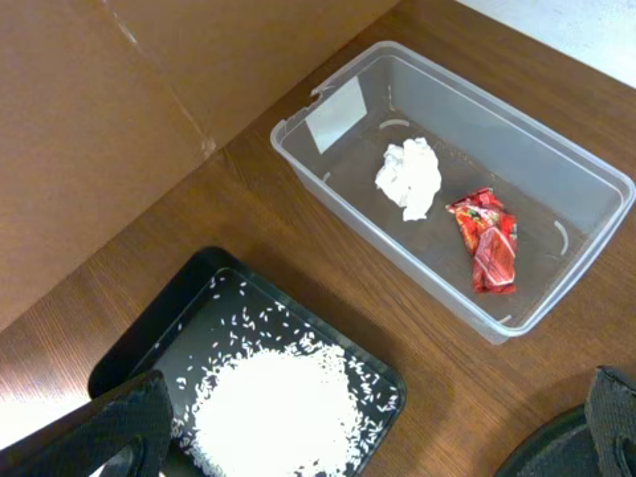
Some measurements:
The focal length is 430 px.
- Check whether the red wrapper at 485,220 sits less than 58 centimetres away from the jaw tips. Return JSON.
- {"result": true}
